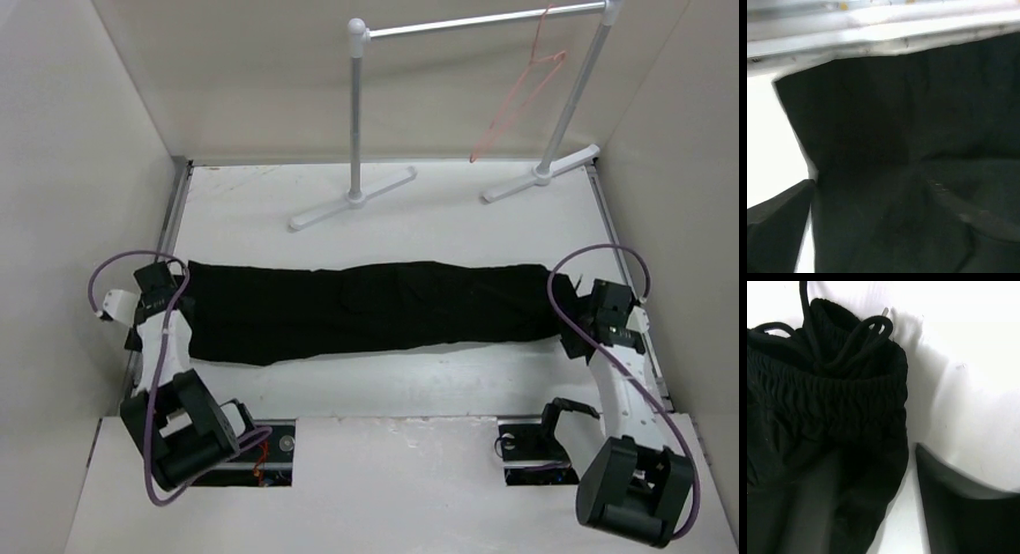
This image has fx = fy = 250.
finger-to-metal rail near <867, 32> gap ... 12.3 cm
